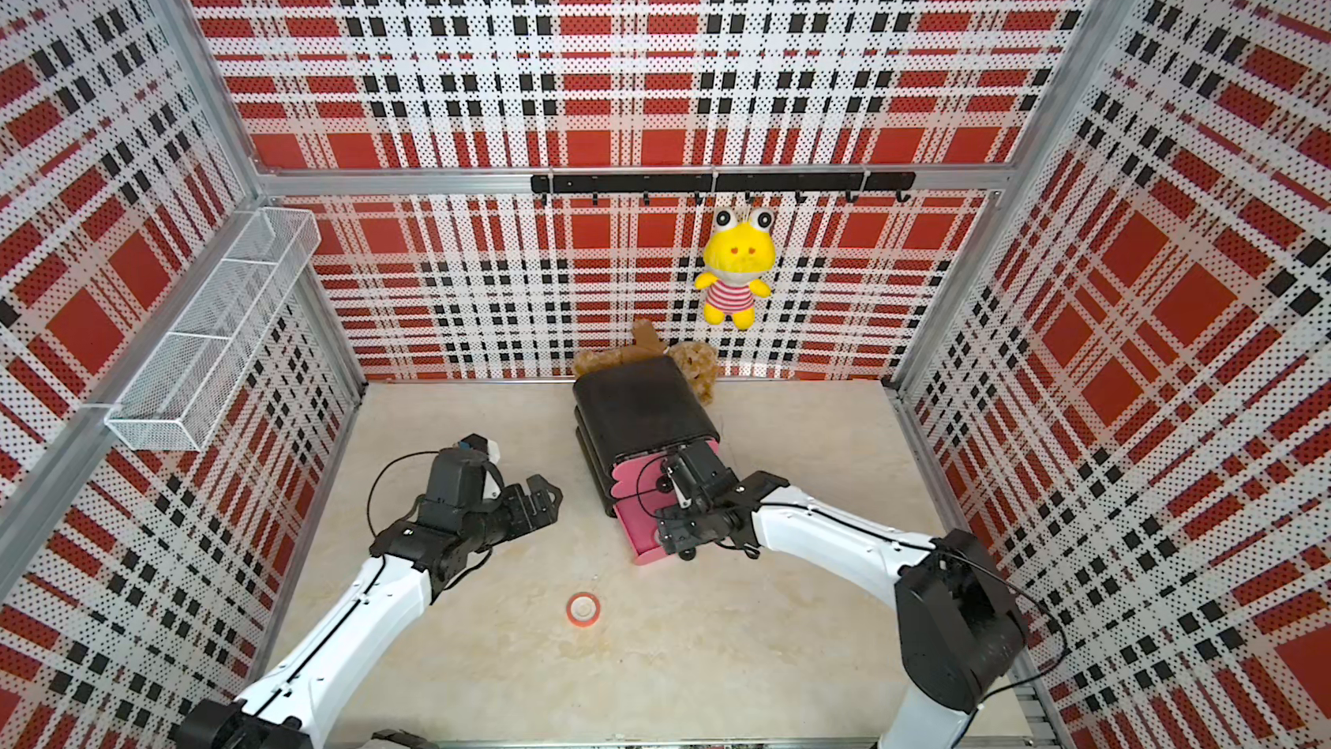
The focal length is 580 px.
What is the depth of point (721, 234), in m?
0.934
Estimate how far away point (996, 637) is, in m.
0.486
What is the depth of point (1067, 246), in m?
0.840
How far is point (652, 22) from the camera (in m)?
0.766
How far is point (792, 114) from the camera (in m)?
0.862
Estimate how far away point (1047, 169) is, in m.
0.880
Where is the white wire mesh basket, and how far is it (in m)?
(175, 402), 0.697 m
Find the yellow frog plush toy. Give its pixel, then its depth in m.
(738, 251), 0.935 m
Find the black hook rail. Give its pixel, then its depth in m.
(849, 182), 0.908 m
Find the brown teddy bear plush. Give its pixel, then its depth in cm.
(698, 362), 115.4 cm
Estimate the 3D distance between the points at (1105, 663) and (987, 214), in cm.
70.3
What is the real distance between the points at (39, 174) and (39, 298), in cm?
12.5
